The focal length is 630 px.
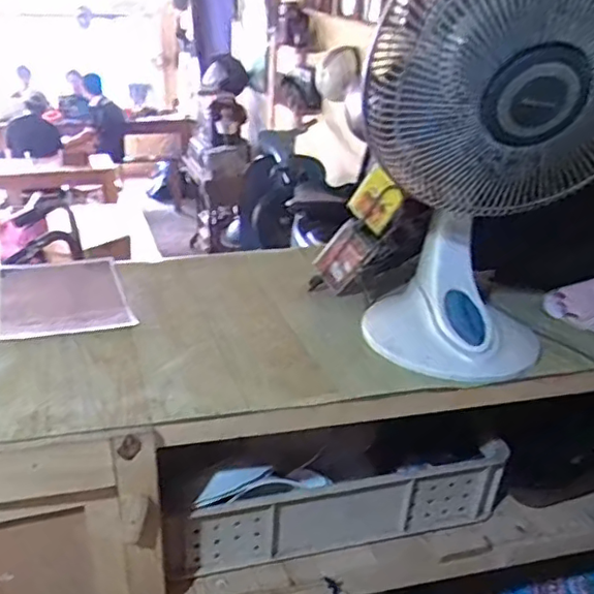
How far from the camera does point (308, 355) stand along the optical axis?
93.2 centimetres

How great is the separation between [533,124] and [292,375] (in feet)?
1.369

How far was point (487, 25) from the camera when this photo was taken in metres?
0.753

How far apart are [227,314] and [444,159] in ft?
1.303

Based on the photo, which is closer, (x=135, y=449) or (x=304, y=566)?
(x=135, y=449)

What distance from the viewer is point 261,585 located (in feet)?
3.101

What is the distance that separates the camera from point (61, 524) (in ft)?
2.601

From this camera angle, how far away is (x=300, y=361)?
914 millimetres

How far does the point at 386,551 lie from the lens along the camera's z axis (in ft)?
3.366

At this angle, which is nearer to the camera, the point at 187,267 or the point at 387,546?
the point at 387,546

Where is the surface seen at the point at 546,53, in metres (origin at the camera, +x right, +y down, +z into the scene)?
(0.260, -0.252, 0.751)

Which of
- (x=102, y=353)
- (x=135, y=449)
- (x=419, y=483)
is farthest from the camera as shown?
(x=419, y=483)

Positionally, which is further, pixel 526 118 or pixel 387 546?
pixel 387 546

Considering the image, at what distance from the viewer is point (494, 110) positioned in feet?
2.542

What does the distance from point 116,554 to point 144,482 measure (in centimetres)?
15.4

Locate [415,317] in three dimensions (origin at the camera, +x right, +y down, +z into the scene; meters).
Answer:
(0.178, 0.036, 0.996)

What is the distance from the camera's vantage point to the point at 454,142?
837 mm

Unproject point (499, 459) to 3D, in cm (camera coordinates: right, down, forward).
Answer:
(34.3, 28.1, 109.4)

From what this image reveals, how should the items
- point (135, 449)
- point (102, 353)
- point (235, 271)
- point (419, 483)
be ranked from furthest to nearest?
point (235, 271), point (419, 483), point (102, 353), point (135, 449)

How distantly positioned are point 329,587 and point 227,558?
0.171 meters

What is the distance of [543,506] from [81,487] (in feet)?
2.861

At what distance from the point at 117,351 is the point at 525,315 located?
0.673 meters

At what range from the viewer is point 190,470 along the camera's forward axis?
99.1 centimetres
